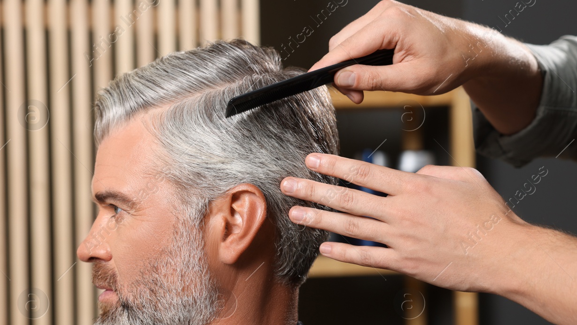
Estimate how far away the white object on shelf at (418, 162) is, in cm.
211.5
